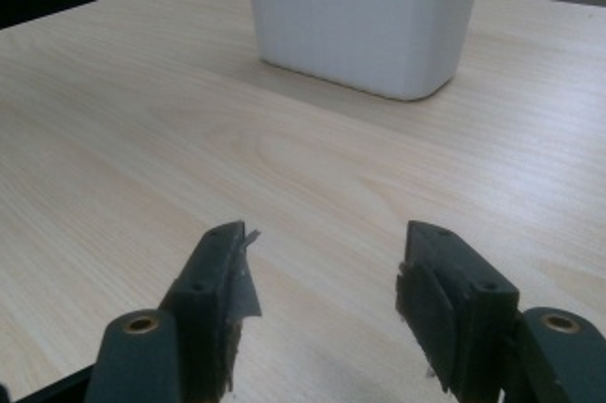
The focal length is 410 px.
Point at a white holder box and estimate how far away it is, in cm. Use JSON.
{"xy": [379, 46], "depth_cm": 24.1}
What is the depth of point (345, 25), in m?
0.247
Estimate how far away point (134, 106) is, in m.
0.278
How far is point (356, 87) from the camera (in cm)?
27.1
